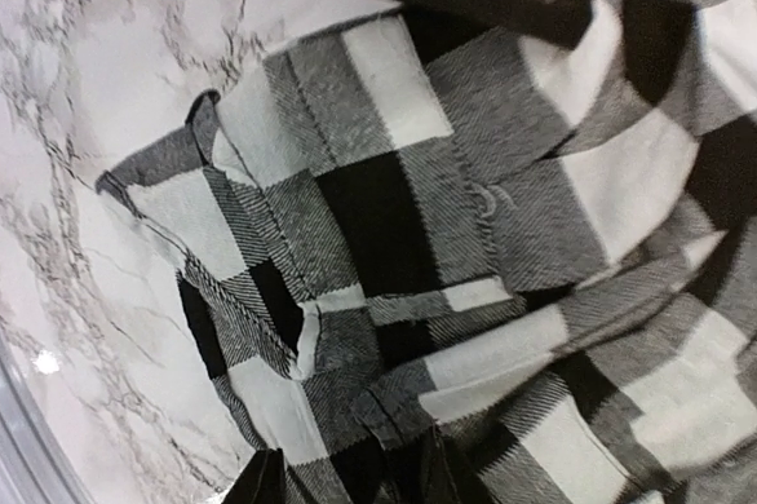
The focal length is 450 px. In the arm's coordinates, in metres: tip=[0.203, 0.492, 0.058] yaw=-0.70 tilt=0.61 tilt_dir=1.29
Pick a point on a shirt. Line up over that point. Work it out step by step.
Shirt: at (486, 239)
Spot straight below the gripper: (367, 431)
Offset right in the image ≈ 0.033 m
Offset up in the image ≈ 0.054 m
Image right, in the arm's axes = (cos(yaw), sin(yaw)) = (cos(-0.70), sin(-0.70)) = (0.765, -0.644)
Image up, in the arm's axes = (-sin(yaw), cos(yaw)) = (0.644, 0.765)
Move = offset right × image right + offset up × image up = 0.033 × (0.765, -0.644) + 0.054 × (0.644, 0.765) = (0.060, 0.020) m
Target = tip + move = (0.203, 0.492) + (0.060, 0.020) = (0.263, 0.512) m
Distance to move = √(0.060² + 0.020²) = 0.063 m
Lined up before moving (within 0.02 m)? 0.063 ≥ 0.02, so no
